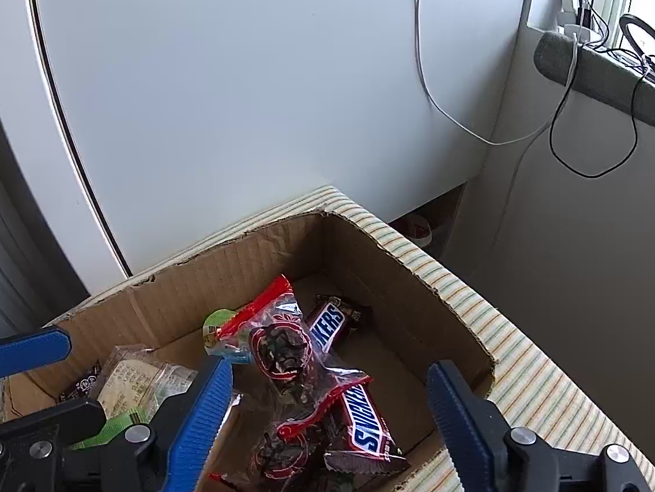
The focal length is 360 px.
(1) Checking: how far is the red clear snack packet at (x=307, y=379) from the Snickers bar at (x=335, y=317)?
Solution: 63 mm
